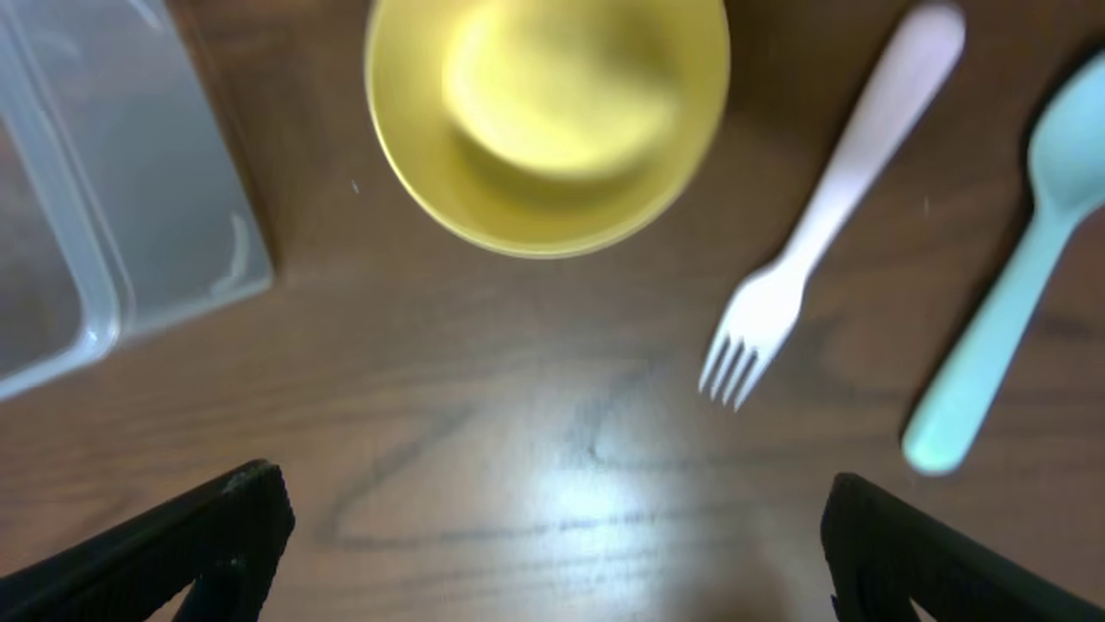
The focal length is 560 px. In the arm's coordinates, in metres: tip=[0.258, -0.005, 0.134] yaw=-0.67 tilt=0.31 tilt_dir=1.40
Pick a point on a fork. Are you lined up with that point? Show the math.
Fork: pixel (922, 52)
Going straight down, the gripper lands at: (602, 338)
Error right in the picture ≈ 0.111 m
Error up in the picture ≈ 0.110 m
Picture right, in the arm's axes = (cos(yaw), sin(yaw)) = (cos(-0.67), sin(-0.67)) = (0.784, -0.621)
Picture up, in the arm's axes = (-sin(yaw), cos(yaw)) = (0.621, 0.784)
Move = error right × picture right + error up × picture up = 0.111 × (0.784, -0.621) + 0.110 × (0.621, 0.784) = (0.155, 0.017) m
New position = tip + move = (0.258, -0.005) + (0.155, 0.017) = (0.413, 0.012) m
Length of the move = √(0.155² + 0.017²) = 0.156 m
Lined up (within 0.02 m)? 0.156 ≥ 0.02, so no
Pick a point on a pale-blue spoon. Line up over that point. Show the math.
Pale-blue spoon: pixel (1067, 137)
Going straight down, the gripper lands at: (602, 338)
Error right in the picture ≈ 0.160 m
Error up in the picture ≈ 0.080 m
Picture right, in the arm's axes = (cos(yaw), sin(yaw)) = (cos(-0.67), sin(-0.67)) = (0.784, -0.621)
Picture up, in the arm's axes = (-sin(yaw), cos(yaw)) = (0.621, 0.784)
Move = error right × picture right + error up × picture up = 0.160 × (0.784, -0.621) + 0.080 × (0.621, 0.784) = (0.175, -0.037) m
New position = tip + move = (0.258, -0.005) + (0.175, -0.037) = (0.433, -0.042) m
Length of the move = √(0.175² + (-0.037)²) = 0.179 m
Already lined up (within 0.02 m)? 0.179 ≥ 0.02, so no
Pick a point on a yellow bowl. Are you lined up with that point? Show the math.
Yellow bowl: pixel (527, 209)
Going straight down, the gripper lands at: (602, 338)
Error right in the picture ≈ -0.030 m
Error up in the picture ≈ 0.054 m
Picture right, in the arm's axes = (cos(yaw), sin(yaw)) = (cos(-0.67), sin(-0.67)) = (0.784, -0.621)
Picture up, in the arm's axes = (-sin(yaw), cos(yaw)) = (0.621, 0.784)
Move = error right × picture right + error up × picture up = -0.030 × (0.784, -0.621) + 0.054 × (0.621, 0.784) = (0.010, 0.061) m
New position = tip + move = (0.258, -0.005) + (0.010, 0.061) = (0.268, 0.056) m
Length of the move = √(0.010² + 0.061²) = 0.062 m
Lined up (within 0.02 m)? 0.062 ≥ 0.02, so no
